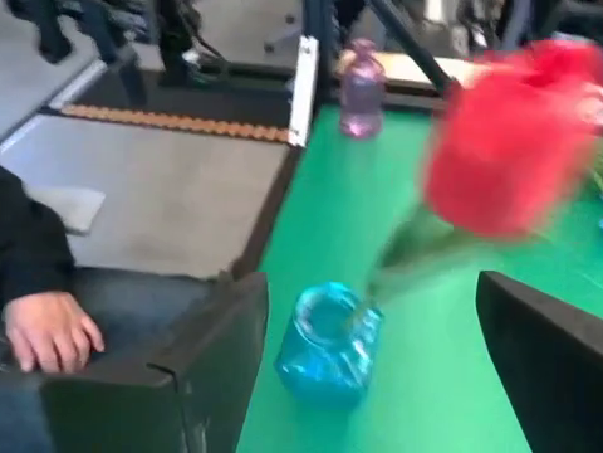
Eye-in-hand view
Prompt: For this image, determine the depth of the spot at pixel column 317, row 180.
Response: 548 millimeters

Prompt: If I drew a straight line from the spot at pixel column 170, row 49 to the spot at pixel column 403, row 132, how long would it be?
Response: 397 millimeters

Prompt: From where this photo was taken, how far away is the spot at pixel column 79, row 68?
Response: 2486 millimeters

Prompt: Tell me the distance from the camera to the spot at pixel column 6, row 230.
Response: 543 millimeters

Prompt: How much distance separates the camera from the spot at pixel column 170, row 49?
Response: 668 millimeters

Prompt: Nearer to camera: the spot at pixel column 403, row 132, or the spot at pixel column 587, row 212?
Response: the spot at pixel column 587, row 212

Prompt: Can you measure the spot at pixel column 6, row 230 to the spot at pixel column 79, row 68?
Response: 2349 millimeters

